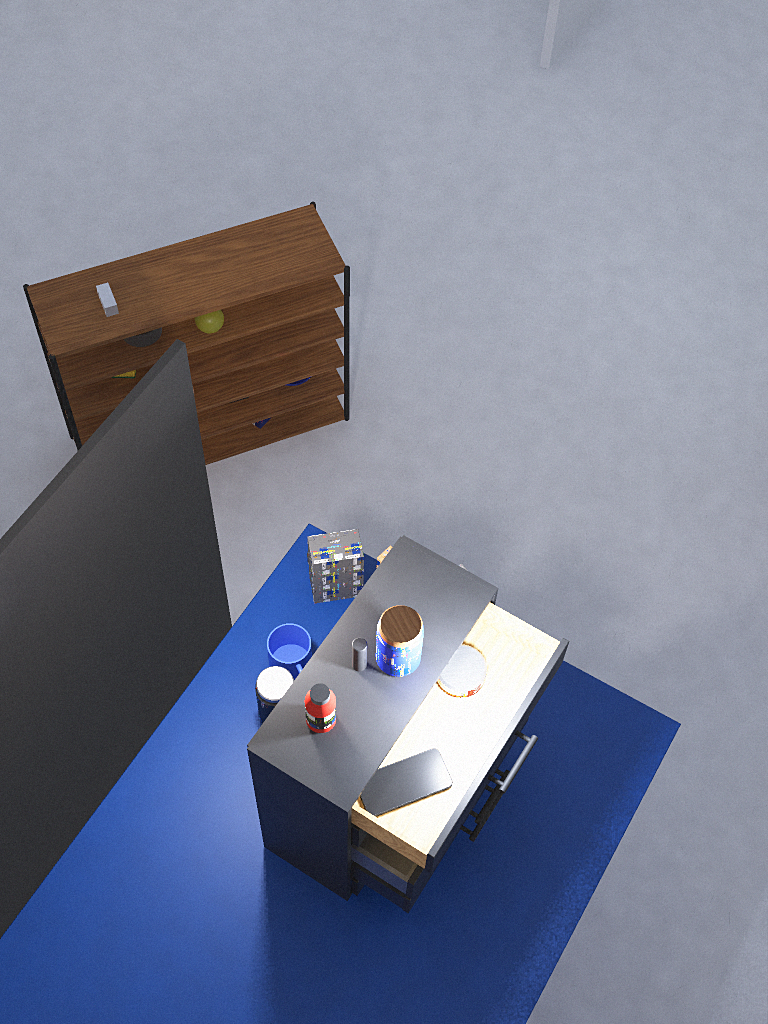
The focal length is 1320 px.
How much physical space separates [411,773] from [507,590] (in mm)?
1627

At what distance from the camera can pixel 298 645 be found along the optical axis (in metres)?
2.67

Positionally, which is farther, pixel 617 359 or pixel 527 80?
pixel 527 80

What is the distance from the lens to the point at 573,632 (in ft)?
11.93

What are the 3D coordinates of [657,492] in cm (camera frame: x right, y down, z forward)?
(80.3, -5.7, 388.0)

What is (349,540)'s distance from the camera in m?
2.61

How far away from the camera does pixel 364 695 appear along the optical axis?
2.09m

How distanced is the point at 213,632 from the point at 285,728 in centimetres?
145.6

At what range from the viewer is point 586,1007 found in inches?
122.95

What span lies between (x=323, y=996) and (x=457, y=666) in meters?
0.66

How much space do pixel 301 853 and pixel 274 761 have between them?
38.3cm

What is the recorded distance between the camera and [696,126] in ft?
15.37

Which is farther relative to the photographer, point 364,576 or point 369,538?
point 369,538

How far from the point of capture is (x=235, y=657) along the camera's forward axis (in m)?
2.66

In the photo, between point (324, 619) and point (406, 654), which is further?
point (324, 619)

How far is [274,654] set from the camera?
2.66m

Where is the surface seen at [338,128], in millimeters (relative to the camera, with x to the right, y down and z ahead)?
(-160, -1345, 4637)
